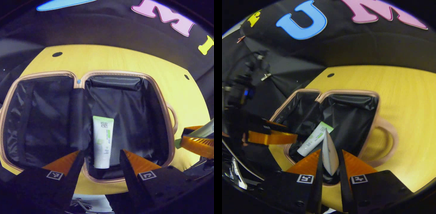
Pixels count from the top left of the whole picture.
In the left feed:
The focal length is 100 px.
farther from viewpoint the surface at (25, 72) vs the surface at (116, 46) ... the surface at (116, 46)
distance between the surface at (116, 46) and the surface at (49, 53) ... 0.350 m
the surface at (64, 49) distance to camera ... 0.357 m
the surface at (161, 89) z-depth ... 0.363 m
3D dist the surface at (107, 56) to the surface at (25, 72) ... 0.373 m
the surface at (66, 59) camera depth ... 0.324 m
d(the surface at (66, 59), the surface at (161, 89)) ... 0.433 m
